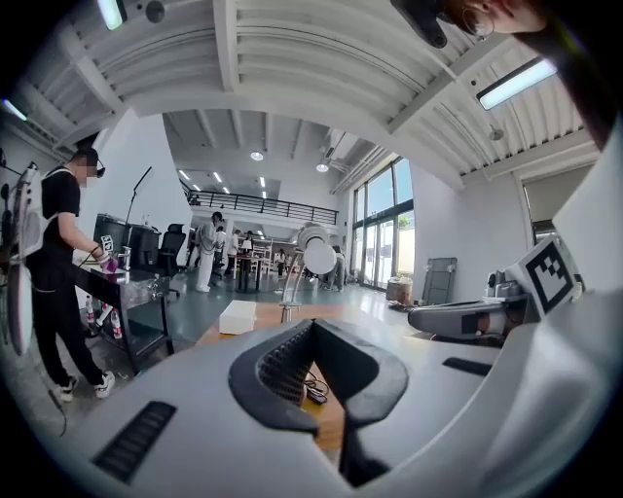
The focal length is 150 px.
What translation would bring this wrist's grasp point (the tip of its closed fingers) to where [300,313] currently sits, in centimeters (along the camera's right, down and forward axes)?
(-8.4, 41.1, 86.1)

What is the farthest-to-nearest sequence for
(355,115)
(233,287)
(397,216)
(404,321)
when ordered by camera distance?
(397,216) → (233,287) → (404,321) → (355,115)

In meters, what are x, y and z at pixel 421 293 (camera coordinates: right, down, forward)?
(2.467, 1.028, 2.744)

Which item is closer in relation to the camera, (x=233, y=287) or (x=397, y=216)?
(x=233, y=287)

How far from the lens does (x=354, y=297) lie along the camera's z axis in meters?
3.787

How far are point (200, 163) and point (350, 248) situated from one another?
8609 mm

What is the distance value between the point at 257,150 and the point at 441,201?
7.853 m

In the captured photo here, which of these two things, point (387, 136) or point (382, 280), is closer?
point (387, 136)

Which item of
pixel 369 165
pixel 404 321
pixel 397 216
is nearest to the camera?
pixel 404 321

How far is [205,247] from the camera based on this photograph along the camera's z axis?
2.483 m

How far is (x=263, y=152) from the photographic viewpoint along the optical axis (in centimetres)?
651.2

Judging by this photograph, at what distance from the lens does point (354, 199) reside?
6827mm

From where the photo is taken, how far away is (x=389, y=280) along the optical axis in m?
3.675

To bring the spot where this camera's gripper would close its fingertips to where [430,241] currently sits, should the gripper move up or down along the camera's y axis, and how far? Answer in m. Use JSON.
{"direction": "up", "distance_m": 0.177}

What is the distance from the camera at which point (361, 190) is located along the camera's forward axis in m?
6.406

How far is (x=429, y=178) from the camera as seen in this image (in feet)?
9.075

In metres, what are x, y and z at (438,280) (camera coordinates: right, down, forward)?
(2.565, 0.674, 2.380)

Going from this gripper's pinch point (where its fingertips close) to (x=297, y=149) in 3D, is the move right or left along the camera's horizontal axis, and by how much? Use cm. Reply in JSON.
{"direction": "left", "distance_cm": 66.2}

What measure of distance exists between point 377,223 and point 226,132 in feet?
24.771

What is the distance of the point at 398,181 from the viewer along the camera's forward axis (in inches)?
166.68

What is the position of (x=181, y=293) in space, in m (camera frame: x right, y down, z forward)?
(-2.404, 0.857, 2.140)

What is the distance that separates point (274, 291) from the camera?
3.467 m

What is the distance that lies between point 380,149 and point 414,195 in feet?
7.747

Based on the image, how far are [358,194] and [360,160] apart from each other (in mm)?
1789

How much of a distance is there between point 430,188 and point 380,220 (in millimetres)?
2280

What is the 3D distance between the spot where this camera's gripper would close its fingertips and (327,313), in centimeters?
103.6
